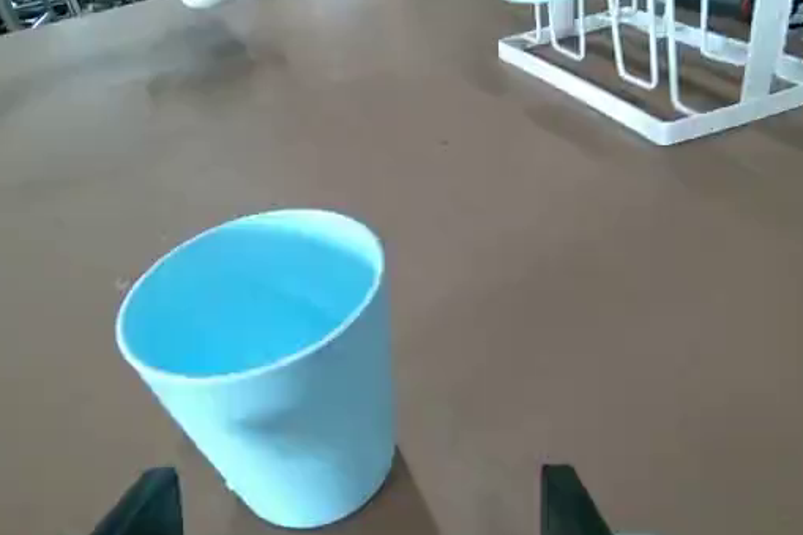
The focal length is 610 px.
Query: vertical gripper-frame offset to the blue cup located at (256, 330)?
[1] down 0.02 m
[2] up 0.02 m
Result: [2]
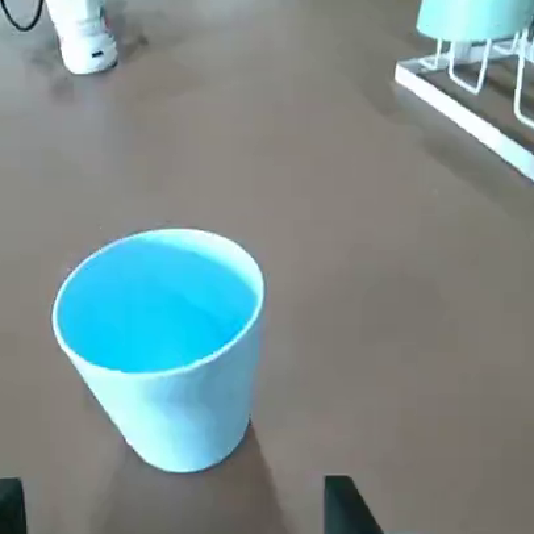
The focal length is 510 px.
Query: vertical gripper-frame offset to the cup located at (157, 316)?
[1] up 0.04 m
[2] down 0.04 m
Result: [1]
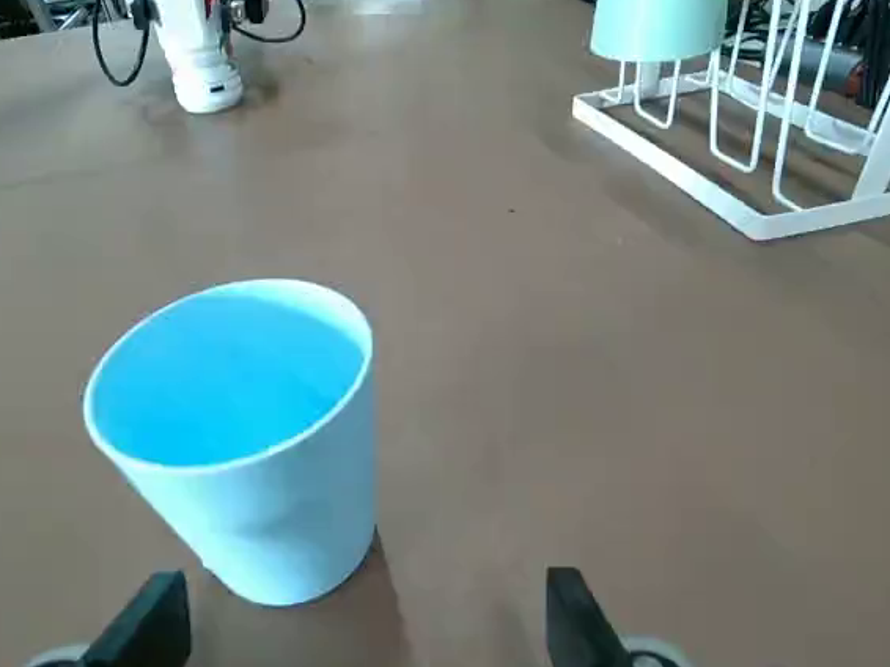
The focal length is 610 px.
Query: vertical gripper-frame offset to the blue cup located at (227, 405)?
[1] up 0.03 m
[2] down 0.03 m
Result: [1]
